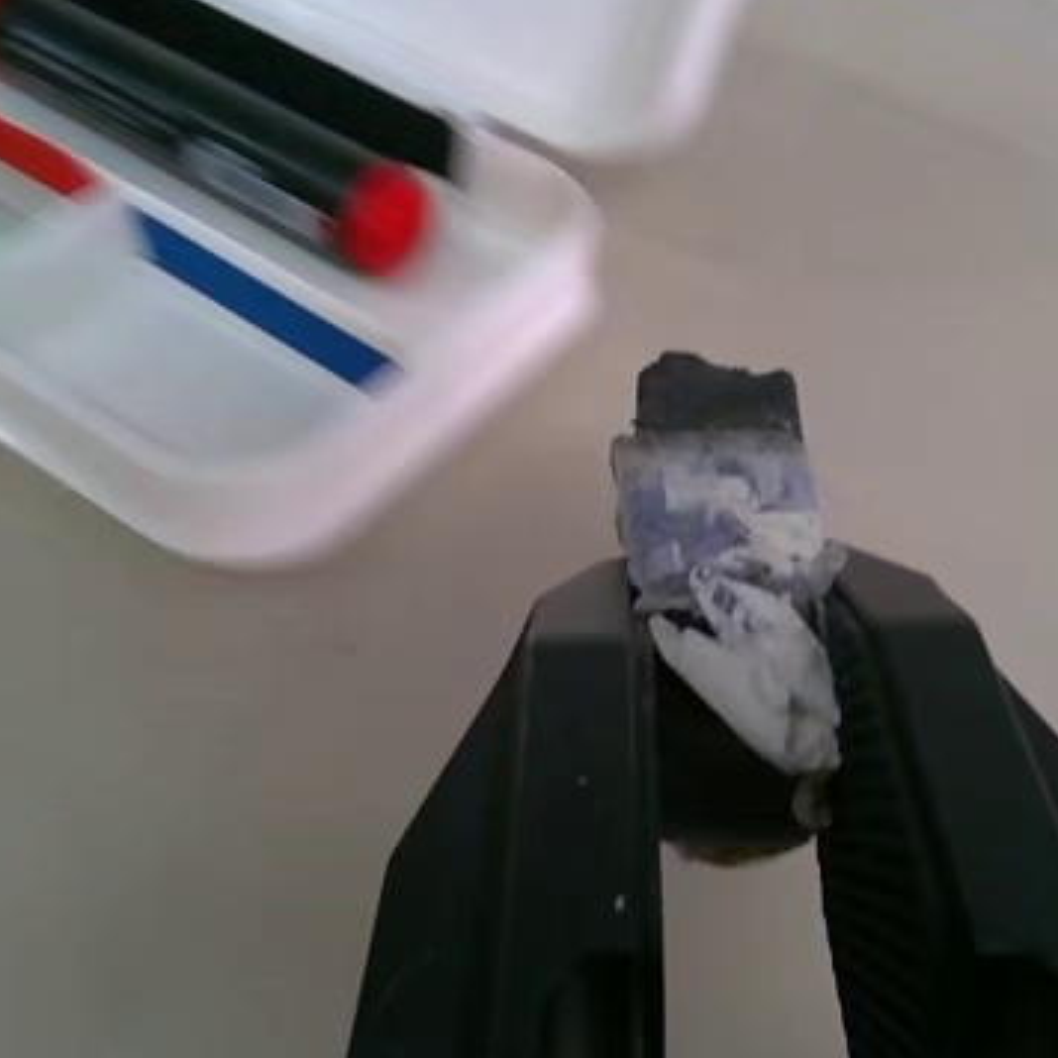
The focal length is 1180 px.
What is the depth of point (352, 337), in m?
0.175
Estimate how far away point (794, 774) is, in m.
0.075
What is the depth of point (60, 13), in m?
0.212
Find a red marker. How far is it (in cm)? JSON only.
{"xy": [355, 203], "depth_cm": 18.7}
